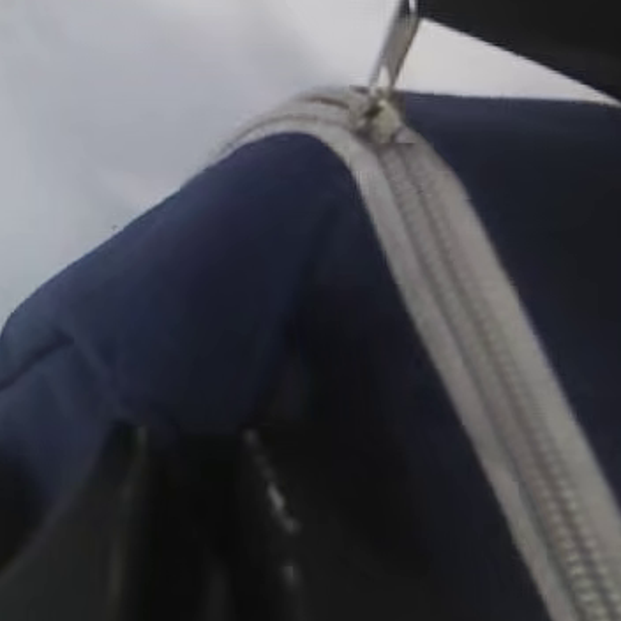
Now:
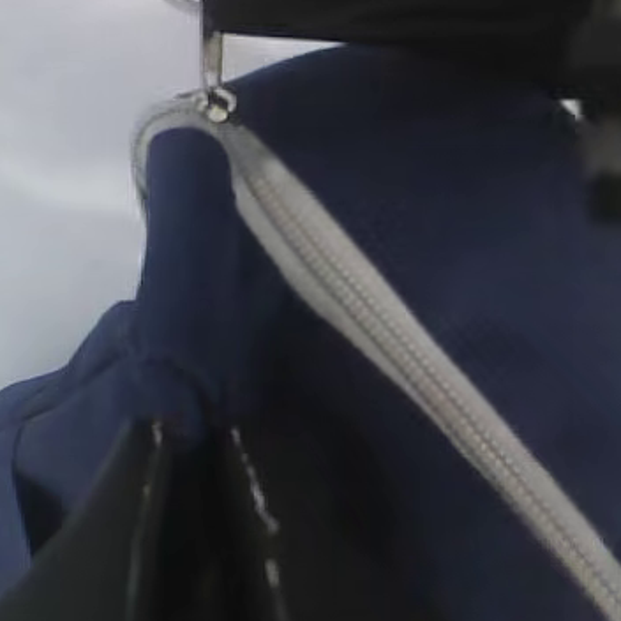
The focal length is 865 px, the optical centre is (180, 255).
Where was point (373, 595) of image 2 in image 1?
on the gripper
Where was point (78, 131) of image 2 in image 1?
[109, 77]
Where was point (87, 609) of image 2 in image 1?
on the gripper
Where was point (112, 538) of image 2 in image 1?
on the gripper
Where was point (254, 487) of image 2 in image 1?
on the gripper
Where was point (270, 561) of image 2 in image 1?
on the gripper
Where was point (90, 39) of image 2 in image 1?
out of view
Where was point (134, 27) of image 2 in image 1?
out of view
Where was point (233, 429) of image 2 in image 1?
on the gripper
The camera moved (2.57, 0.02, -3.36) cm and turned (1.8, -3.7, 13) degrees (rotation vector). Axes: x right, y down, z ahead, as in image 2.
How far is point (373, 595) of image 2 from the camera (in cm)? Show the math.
Same point in image 1: it moves with the camera, so can't triangulate
Estimated depth: about 7.6 cm
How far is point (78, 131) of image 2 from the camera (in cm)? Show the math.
Same point in image 1: (109, 77)
Lens distortion: small
Without the rotation = (109, 77) rotated by (-1.8, 3.7, -13) degrees = (130, 120)
Disparity in x = 130 - 78 = 52 px
Pixels from centre = 130 - 180 = -50 px
Depth = (focal length * move right - pixels from centre * move ahead) / disparity = (865 * 2.57 - (-50) * (-3.36)) / 52 = (2223.05 - 168) / 52 = 2055.05 / 52 = 39.5 cm
